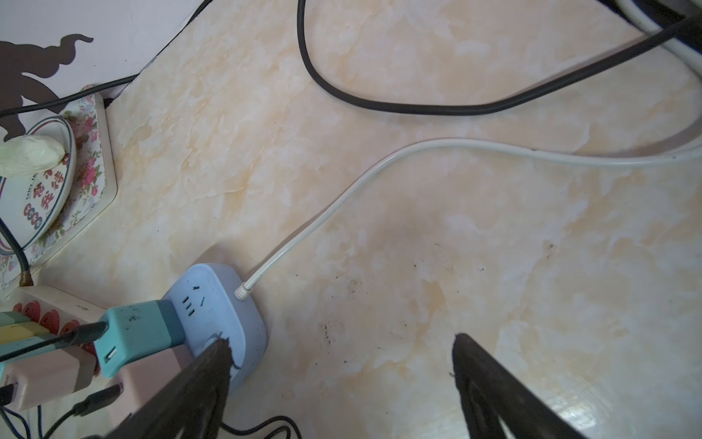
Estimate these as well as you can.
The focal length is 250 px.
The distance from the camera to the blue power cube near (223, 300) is 8 inches.
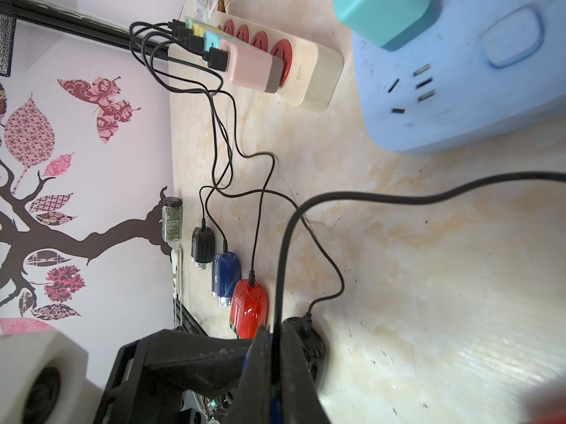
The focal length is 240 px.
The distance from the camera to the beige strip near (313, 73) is 7 inches.
